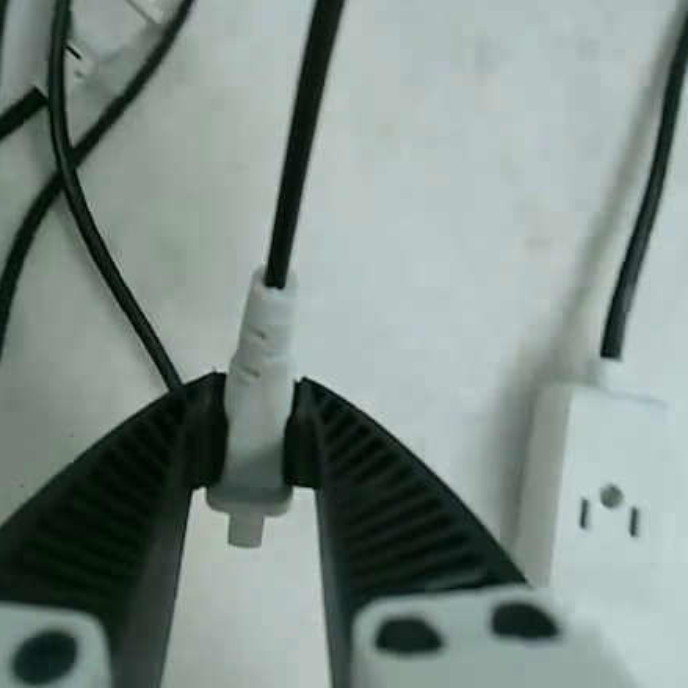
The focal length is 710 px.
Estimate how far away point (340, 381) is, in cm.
19.5
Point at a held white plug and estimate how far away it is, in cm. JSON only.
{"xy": [260, 328], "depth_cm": 11.9}
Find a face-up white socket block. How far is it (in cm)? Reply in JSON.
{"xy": [597, 485], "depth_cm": 17.8}
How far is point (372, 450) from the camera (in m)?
0.111
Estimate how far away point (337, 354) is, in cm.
19.5
